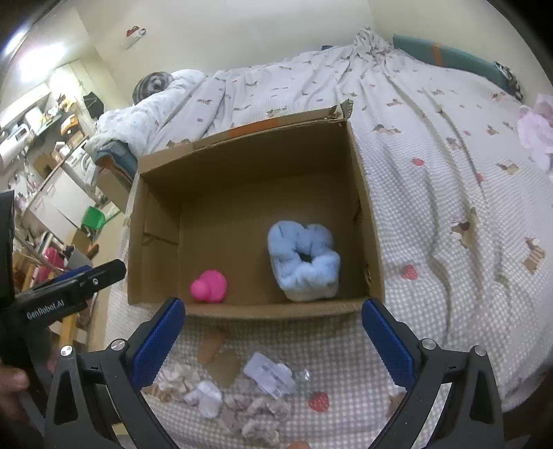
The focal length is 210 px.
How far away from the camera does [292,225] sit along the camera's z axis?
0.824 ft

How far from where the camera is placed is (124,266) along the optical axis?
0.155m

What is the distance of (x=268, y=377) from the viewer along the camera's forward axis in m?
0.195

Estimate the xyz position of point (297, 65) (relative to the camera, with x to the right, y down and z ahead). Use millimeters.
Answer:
(127, -972, 887)

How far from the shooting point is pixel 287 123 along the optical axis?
0.358m

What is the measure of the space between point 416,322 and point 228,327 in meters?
0.218

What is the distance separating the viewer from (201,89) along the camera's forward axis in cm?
76.8

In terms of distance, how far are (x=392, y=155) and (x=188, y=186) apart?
0.349 metres

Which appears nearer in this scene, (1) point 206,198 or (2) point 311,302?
(2) point 311,302

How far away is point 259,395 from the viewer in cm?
18.9

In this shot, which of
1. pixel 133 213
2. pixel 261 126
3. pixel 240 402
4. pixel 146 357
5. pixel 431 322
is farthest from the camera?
pixel 261 126

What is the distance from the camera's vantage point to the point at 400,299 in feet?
0.647

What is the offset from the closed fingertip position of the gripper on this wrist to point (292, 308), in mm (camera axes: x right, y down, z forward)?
(16, 30, 66)

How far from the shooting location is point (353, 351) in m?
0.187

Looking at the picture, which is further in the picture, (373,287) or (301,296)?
(301,296)

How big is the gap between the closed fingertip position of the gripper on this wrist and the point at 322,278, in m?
0.088

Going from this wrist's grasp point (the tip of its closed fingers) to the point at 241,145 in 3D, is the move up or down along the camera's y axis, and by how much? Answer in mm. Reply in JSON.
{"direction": "up", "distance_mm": 145}

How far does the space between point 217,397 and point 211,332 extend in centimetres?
8.6

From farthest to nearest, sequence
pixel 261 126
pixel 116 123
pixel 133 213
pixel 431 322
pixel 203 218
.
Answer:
pixel 116 123
pixel 261 126
pixel 203 218
pixel 133 213
pixel 431 322

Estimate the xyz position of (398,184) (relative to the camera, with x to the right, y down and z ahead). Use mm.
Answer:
(195, -86, 287)

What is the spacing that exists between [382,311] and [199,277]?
24.6 centimetres

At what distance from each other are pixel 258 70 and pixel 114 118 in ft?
2.508

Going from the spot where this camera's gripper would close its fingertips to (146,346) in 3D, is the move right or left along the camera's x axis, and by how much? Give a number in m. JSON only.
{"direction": "left", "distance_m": 0.051}

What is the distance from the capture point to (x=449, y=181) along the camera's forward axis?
0.818 ft

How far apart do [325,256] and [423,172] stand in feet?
0.786

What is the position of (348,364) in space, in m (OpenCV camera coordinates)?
(0.076, 0.129, 0.183)

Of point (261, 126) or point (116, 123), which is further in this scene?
point (116, 123)
